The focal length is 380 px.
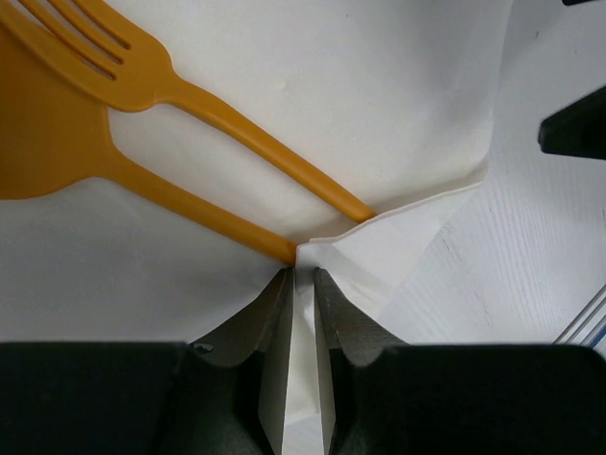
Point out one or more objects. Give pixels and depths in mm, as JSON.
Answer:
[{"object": "utensils", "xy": [236, 126], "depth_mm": 119}, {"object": "paper napkin", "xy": [363, 83], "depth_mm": 137}, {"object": "orange fork", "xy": [121, 64], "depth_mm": 101}]

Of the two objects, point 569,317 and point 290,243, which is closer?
point 290,243

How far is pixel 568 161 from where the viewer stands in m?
0.22

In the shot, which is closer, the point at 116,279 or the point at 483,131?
the point at 116,279

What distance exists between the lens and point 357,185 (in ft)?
0.50

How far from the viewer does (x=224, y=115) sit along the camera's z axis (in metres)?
0.12

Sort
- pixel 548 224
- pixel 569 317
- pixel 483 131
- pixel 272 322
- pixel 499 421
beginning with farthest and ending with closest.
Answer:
pixel 569 317 → pixel 548 224 → pixel 483 131 → pixel 272 322 → pixel 499 421

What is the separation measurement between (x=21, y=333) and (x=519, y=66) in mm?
221

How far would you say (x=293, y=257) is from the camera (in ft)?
0.48

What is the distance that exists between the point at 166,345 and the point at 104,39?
0.312ft

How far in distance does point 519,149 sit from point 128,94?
184mm

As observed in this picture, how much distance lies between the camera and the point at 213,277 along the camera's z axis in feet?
0.45

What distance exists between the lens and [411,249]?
17.9 cm

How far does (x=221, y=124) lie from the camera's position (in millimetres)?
117

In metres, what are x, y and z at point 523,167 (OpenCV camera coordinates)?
(0.119, -0.032, 0.202)

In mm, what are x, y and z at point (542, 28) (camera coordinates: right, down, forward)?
(109, -91, 170)

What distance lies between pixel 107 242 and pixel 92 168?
2.3cm

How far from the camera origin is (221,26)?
0.11 meters
